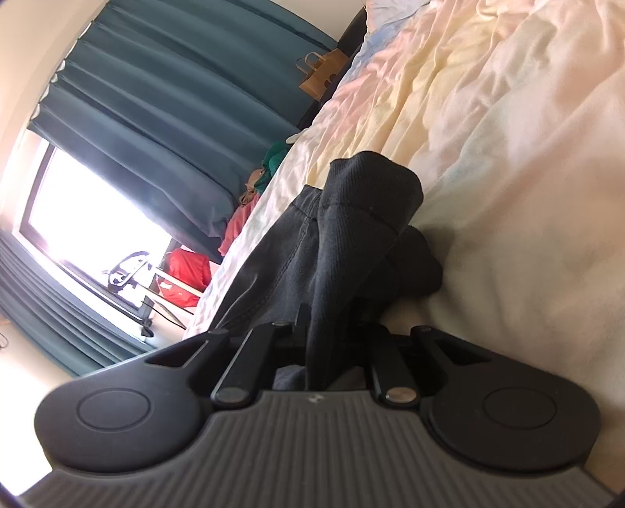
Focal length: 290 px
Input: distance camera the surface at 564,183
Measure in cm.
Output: 7.4cm
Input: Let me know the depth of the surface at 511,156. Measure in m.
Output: 0.104m
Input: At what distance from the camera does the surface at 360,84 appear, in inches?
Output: 19.2in
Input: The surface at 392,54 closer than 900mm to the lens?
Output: yes
